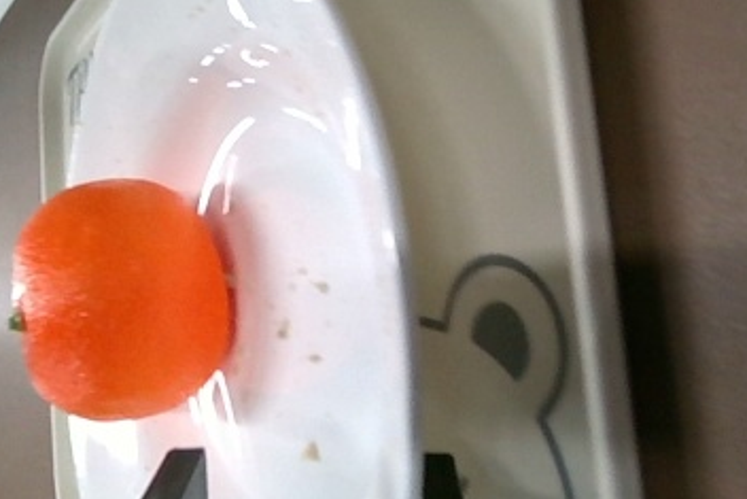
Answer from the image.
I'm curious how wide the orange at (117,270) is. Use centimetres. Tell me briefly. Answer: roughly 6.1 centimetres
How long would a straight line from the white plate at (226,92) to the orange at (117,270) be (centimetres)? Tell me briefly. Answer: Roughly 6.1 centimetres in a straight line.
